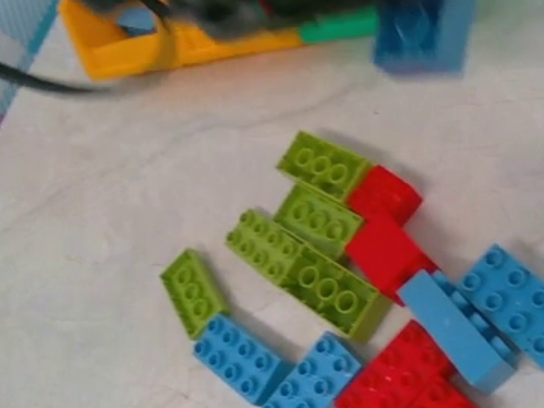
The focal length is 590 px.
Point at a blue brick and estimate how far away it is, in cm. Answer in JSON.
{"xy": [427, 23], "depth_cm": 20.6}
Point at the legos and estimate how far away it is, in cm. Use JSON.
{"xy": [399, 366], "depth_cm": 30.7}
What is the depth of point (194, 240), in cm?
44.2
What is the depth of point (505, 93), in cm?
35.6
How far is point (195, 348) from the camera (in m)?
0.38
